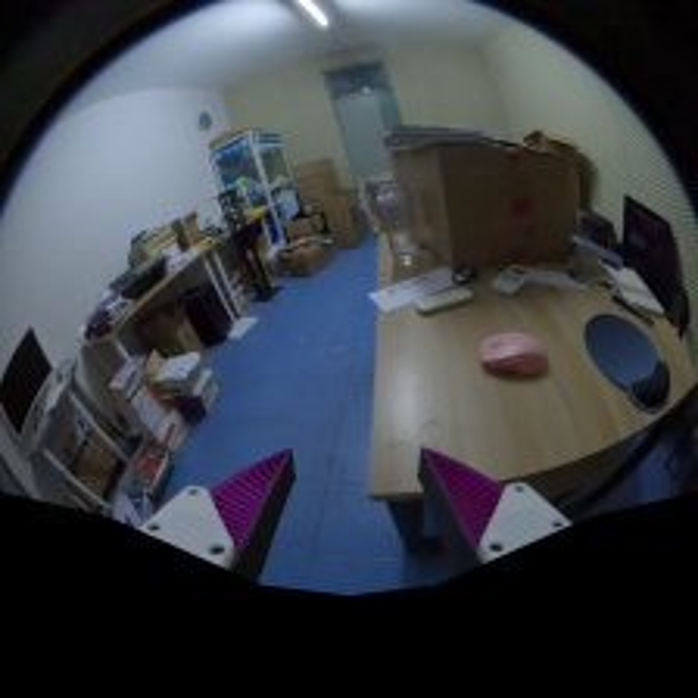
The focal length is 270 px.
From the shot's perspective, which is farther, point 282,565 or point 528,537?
point 282,565

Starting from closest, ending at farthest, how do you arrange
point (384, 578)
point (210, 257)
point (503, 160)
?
1. point (503, 160)
2. point (384, 578)
3. point (210, 257)

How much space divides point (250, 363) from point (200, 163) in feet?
9.004

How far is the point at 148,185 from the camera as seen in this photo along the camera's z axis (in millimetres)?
1687

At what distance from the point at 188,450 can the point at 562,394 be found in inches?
65.23

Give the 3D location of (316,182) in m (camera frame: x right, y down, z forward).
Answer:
(-0.404, -2.021, 2.866)

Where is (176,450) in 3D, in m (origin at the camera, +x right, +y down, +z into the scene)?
(-1.028, 0.605, 1.289)

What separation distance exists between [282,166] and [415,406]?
3.967 meters

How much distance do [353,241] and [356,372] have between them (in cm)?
212.7

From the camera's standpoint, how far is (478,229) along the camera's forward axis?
53.6 centimetres

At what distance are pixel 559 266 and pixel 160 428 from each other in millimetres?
1918

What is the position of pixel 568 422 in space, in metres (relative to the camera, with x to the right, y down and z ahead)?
(0.282, 0.095, 0.253)

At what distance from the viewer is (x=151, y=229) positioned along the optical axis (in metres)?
1.857

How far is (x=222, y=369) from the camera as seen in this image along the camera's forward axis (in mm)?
1830

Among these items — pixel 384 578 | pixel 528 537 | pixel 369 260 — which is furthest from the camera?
pixel 369 260

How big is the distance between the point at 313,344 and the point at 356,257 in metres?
1.493

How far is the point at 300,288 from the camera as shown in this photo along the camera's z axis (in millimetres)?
2587

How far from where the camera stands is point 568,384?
294mm

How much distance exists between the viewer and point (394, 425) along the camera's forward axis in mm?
335

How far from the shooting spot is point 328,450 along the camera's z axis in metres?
1.141

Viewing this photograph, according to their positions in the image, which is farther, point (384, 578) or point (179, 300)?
point (179, 300)

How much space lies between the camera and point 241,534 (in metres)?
0.076

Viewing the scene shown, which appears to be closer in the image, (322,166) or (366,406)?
(366,406)
